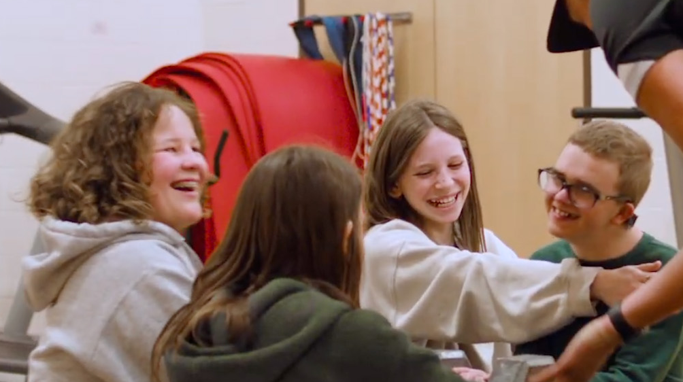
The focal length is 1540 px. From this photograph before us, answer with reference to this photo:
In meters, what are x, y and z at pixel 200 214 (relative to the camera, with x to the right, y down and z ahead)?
(-0.22, 0.04, 2.48)

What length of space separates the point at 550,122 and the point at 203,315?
4338 mm

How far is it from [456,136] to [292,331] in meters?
0.95

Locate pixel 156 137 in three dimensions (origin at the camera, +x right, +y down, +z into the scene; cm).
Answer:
(-29, -8, 245)

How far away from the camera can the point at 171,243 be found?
7.78 feet

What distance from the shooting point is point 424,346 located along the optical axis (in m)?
2.59

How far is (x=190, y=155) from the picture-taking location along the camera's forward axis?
8.11 feet

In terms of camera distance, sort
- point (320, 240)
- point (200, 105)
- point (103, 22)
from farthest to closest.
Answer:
1. point (103, 22)
2. point (200, 105)
3. point (320, 240)

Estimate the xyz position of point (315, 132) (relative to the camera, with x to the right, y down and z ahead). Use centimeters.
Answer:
(-11, -24, 640)

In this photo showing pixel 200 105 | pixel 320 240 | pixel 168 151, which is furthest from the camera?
pixel 200 105

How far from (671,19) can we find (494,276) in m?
0.78

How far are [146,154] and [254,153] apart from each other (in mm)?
3737

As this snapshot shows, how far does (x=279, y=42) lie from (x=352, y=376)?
5.47 metres

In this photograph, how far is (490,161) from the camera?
253 inches

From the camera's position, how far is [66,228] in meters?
2.33

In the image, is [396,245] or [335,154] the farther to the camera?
[396,245]

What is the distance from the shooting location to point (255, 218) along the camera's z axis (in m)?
2.06

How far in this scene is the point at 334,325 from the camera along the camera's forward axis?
194 cm

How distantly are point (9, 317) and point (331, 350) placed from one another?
4.76 metres

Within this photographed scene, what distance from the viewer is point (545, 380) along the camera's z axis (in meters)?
2.30

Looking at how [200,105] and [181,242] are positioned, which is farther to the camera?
[200,105]

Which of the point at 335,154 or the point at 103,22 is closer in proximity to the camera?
the point at 335,154

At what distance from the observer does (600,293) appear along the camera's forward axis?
2.36 metres
